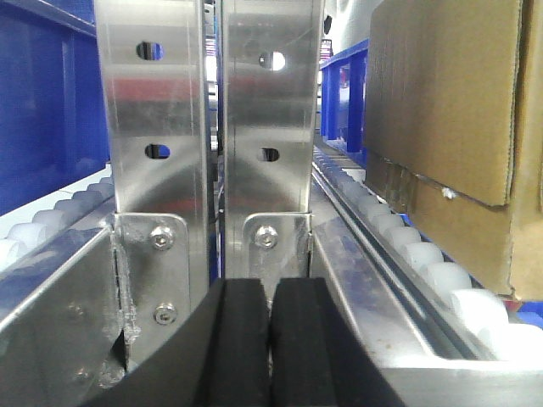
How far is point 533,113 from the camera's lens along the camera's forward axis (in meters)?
0.197

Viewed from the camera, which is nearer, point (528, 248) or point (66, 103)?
point (528, 248)

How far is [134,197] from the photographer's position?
8.80 inches

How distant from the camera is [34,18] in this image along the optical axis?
355 millimetres

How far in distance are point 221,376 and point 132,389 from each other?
0.014 m

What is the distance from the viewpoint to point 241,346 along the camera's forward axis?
7.7 cm

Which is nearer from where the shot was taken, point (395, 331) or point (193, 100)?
point (395, 331)

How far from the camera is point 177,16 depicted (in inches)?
7.53

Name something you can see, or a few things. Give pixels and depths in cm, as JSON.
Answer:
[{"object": "carton", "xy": [450, 127], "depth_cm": 27.8}]

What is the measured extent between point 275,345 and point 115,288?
7.17 inches

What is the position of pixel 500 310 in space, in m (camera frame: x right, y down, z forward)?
(0.108, 0.057, 0.191)

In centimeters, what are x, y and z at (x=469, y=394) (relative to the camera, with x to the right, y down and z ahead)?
(5.4, 5.5, 11.0)

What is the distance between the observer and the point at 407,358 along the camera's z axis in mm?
109

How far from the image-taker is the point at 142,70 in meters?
0.200

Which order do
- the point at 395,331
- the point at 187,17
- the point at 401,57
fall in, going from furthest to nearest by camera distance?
the point at 401,57, the point at 187,17, the point at 395,331

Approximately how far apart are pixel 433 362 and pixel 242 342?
0.193 feet

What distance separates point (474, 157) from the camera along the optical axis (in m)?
0.242

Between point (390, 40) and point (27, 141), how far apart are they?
34.4 centimetres
